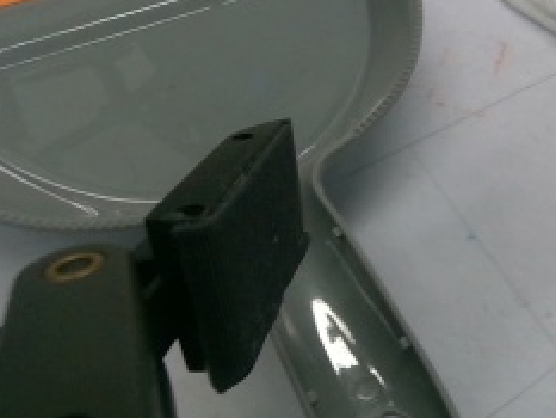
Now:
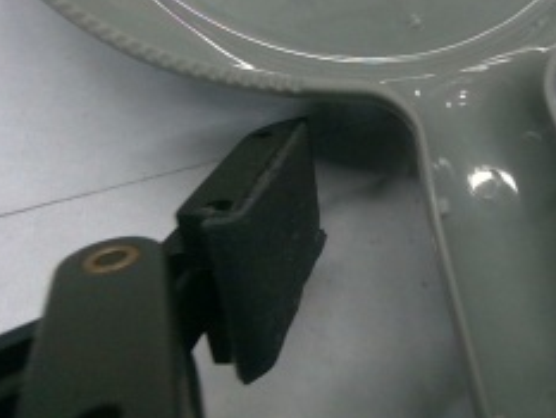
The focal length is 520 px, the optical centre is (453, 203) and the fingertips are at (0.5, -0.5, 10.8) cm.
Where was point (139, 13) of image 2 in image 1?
[21, 196]
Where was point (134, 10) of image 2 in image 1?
[17, 195]
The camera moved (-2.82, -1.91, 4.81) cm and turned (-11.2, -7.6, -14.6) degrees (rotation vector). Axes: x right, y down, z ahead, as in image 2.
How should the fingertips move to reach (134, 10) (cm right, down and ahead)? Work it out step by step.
Match in image 1: (17, 195)
Lens distortion: small
With the camera's turn undone = (17, 195) rotated by (11.2, 7.6, 14.6) degrees = (135, 2)
Shift in y = 2 − 10 = -8 px, too small to triangulate
Estimated depth ≈ 11.2 cm
Right of the camera = (x − centre x) × depth ÷ focal length = (134 − 453) × 11.2 ÷ 520 = -6.9 cm
Down from the camera = (y − centre y) × depth ÷ focal length = (10 − 203) × 11.2 ÷ 520 = -4.2 cm
From the fingertips = (right, down, depth) − fingertips = (-6.9, -4.2, 11.2) − (0.5, -0.5, 10.8) = (-7.4, -3.7, 0.4) cm
Is that point where the fingertips would close? no
